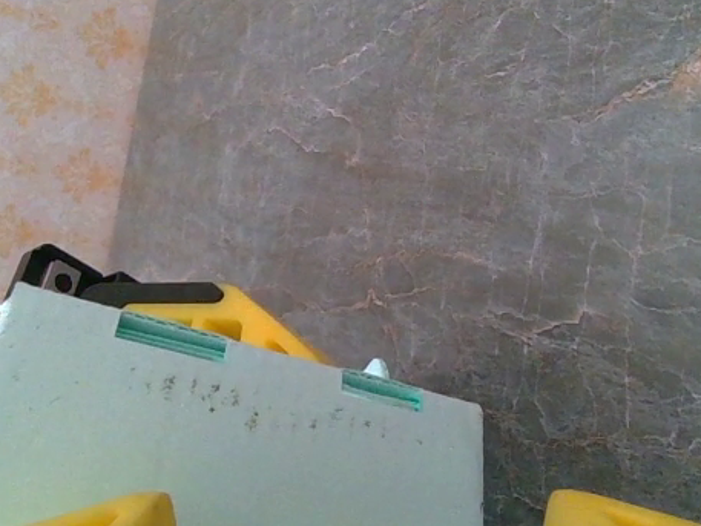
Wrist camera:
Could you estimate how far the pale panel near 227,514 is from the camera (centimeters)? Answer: 10.1 cm
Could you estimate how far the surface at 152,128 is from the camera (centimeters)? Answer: 55.6 cm
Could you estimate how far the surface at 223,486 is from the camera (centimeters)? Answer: 10.2 cm
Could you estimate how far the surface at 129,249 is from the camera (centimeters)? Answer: 59.1 cm
